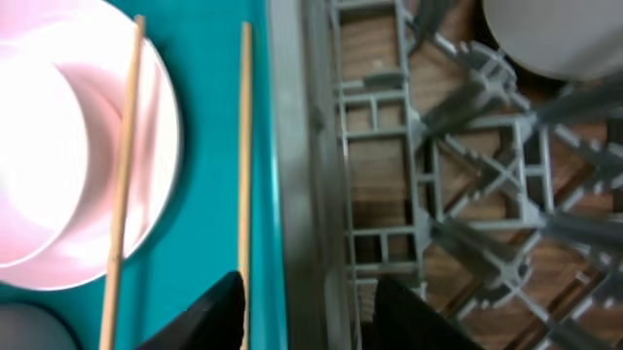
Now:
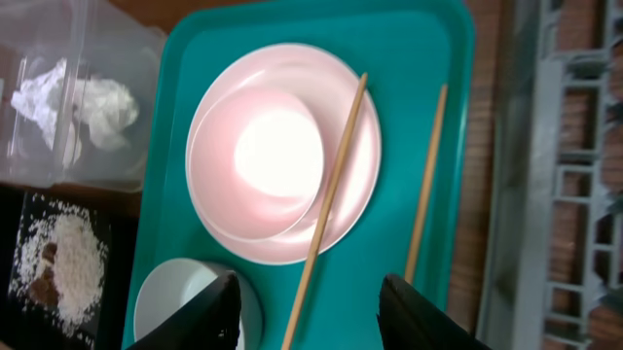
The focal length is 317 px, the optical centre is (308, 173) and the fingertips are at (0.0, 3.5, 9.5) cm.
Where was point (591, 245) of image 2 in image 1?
[414, 179]
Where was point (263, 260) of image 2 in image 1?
[55, 284]
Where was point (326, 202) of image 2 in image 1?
[119, 190]
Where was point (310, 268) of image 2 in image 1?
[114, 281]
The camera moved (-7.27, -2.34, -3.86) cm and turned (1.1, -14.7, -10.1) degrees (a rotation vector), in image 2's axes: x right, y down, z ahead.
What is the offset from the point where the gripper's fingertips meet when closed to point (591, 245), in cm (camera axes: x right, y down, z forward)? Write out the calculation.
In image 1: (414, 179)
Lens distortion: small
With the camera's turn undone = (414, 179) rotated by (-1.1, 14.7, 10.1) degrees = (511, 215)
Parallax in x = 511 − 591 = -80 px
Pixels from centre = 511 − 308 = 203 px
Depth = (focal length × move right − pixels from centre × move ahead) ÷ parallax = (317 × (-7.27) − 203 × (-3.86)) ÷ (-80) = (-2304.59 − (-783.58)) ÷ (-80) = -1521.01 ÷ (-80) = 19.0 cm
Right of the camera ≈ 17.2 cm
Down from the camera ≈ 4.4 cm
Offset = (right, down, depth) − fingertips = (17.2, 4.4, 19.0) − (0.0, 3.5, 9.5) = (17.2, 0.9, 9.5) cm
Between the fingers? no
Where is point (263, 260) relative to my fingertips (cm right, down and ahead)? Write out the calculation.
In image 1: (55, 284)
Lens distortion: small
With the camera's turn undone = (55, 284) rotated by (-1.1, 14.7, 10.1) degrees = (154, 241)
Parallax in x = 154 − 263 = -109 px
Pixels from centre = 154 − 308 = -154 px
Depth = (focal length × move right − pixels from centre × move ahead) ÷ parallax = (317 × (-7.27) − (-154) × (-3.86)) ÷ (-109) = (-2304.59 − 594.44) ÷ (-109) = -2899.03 ÷ (-109) = 26.6 cm
Right of the camera = (x − centre x) × depth ÷ focal length = (263 − 308) × 26.6 ÷ 317 = -3.8 cm
Down from the camera = (y − centre y) × depth ÷ focal length = (260 − 173) × 26.6 ÷ 317 = 7.3 cm
Offset = (right, down, depth) − fingertips = (-3.8, 7.3, 26.6) − (0.0, 3.5, 9.5) = (-3.8, 3.8, 17.1) cm
Between the fingers? no
